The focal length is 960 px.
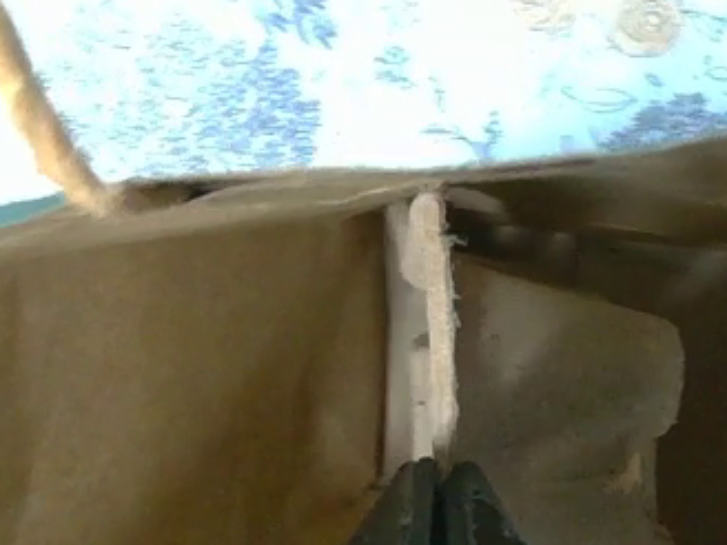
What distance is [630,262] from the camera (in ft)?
1.076

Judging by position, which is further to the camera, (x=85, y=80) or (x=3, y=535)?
(x=85, y=80)

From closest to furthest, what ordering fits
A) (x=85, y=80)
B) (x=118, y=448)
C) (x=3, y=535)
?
(x=3, y=535)
(x=118, y=448)
(x=85, y=80)

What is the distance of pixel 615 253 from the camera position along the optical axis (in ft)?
1.084

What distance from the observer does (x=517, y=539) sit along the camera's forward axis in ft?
0.343

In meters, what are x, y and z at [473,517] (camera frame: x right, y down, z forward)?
(0.013, 0.030, 0.114)

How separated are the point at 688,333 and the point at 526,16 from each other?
0.431ft

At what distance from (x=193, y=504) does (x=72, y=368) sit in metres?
0.057

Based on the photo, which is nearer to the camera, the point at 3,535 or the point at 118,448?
the point at 3,535

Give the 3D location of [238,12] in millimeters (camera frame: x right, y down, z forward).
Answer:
(-50, -107, 414)

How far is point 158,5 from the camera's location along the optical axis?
0.433 m

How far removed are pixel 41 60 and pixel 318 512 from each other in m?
0.268

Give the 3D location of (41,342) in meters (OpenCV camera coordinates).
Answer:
(-0.063, 0.014, 0.195)

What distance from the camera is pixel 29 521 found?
19.4cm

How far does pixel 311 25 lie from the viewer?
15.70 inches

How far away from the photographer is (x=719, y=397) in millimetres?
309

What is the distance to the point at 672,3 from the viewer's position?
1.100ft

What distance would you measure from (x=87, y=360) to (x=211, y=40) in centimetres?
24.3

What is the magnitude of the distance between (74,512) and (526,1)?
9.75 inches

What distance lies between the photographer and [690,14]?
1.090 ft

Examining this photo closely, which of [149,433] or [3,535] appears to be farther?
[149,433]

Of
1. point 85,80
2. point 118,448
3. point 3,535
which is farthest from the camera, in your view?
point 85,80

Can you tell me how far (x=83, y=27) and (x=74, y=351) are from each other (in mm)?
285
